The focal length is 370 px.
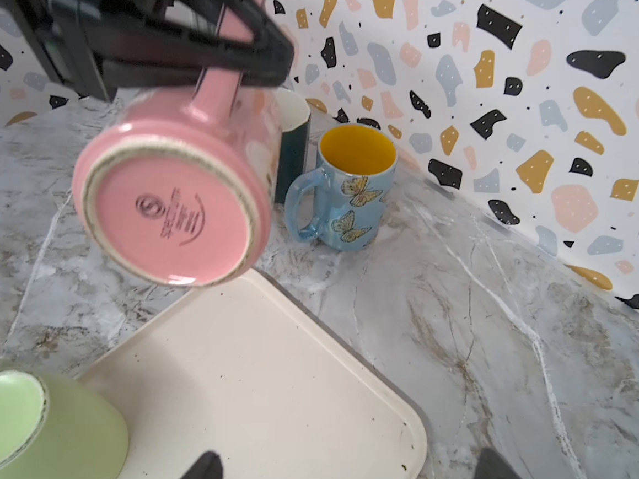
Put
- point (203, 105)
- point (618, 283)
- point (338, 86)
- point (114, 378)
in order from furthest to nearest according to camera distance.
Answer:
point (338, 86), point (618, 283), point (114, 378), point (203, 105)

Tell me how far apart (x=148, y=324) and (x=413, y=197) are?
36.0cm

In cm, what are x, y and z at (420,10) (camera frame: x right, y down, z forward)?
(12.8, -26.6, 46.6)

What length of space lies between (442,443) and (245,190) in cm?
28.8

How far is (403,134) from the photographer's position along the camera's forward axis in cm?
57.5

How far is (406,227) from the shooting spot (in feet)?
1.591

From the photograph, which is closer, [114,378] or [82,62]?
[82,62]

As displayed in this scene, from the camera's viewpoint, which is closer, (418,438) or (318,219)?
(418,438)

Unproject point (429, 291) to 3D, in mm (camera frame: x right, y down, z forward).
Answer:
(130, 58, 424)

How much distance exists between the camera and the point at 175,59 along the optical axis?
0.163 metres

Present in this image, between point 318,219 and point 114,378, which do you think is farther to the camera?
point 318,219

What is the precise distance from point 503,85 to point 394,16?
16.6 cm

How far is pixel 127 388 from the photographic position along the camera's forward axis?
0.339 meters

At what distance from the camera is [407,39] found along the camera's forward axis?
1.632 ft

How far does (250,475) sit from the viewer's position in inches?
11.82

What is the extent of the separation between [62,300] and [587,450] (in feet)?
1.740

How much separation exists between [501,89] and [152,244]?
1.421ft

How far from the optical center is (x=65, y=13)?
140mm

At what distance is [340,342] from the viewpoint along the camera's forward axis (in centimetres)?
37.9

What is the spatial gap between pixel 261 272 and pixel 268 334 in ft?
0.248

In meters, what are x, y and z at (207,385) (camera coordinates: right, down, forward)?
(-0.100, 0.126, 0.343)

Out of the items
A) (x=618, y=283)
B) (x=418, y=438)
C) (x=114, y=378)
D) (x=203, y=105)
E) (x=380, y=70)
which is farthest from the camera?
(x=380, y=70)

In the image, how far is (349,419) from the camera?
0.330 meters
